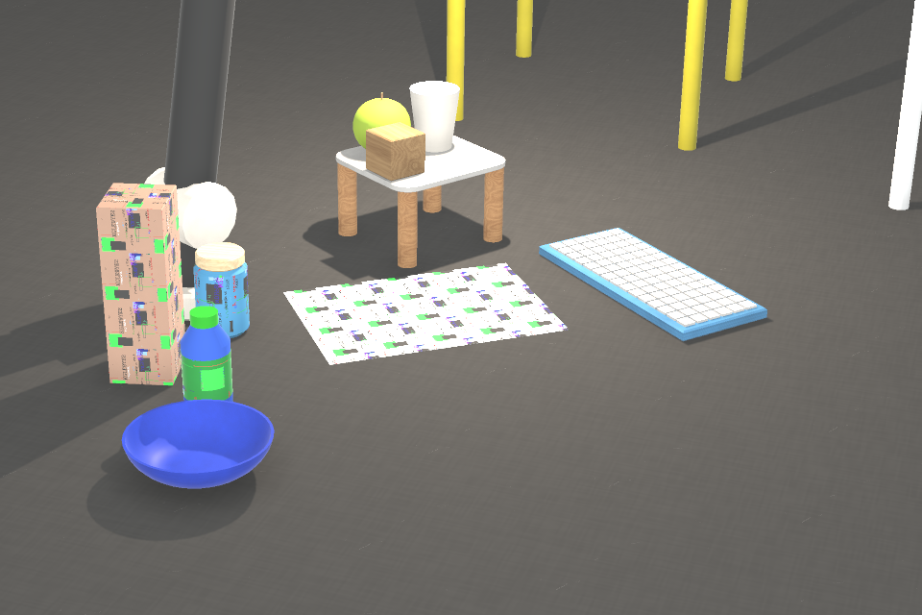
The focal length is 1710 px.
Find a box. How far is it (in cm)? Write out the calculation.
Position in the image: (141, 282)
Endpoints: (135, 183), (147, 384)
Span in the image = sqrt((147 - 135)^2 + (384 - 183)^2) = 201 px
Real span: about 22.2 cm
Depth = focal length * real span / span in the image = 1710 * 22.2 / 201 = 188.9 cm
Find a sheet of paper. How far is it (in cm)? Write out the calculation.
Position in the image: (421, 312)
Endpoints: (306, 328), (538, 298)
Span in the image = sqrt((538 - 306)^2 + (328 - 298)^2) = 234 px
Real span: about 29.5 cm
Depth = focal length * real span / span in the image = 1710 * 29.5 / 234 = 215.6 cm
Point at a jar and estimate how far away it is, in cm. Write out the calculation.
Position in the image: (223, 284)
Endpoints: (195, 291), (247, 289)
Span in the image = sqrt((247 - 195)^2 + (291 - 289)^2) = 52 px
Real span: about 6.0 cm
Depth = focal length * real span / span in the image = 1710 * 6.0 / 52 = 197.3 cm
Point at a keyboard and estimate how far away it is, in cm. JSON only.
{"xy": [653, 283], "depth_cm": 212.5}
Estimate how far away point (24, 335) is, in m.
2.002
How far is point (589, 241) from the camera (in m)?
2.247
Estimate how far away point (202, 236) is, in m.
2.011
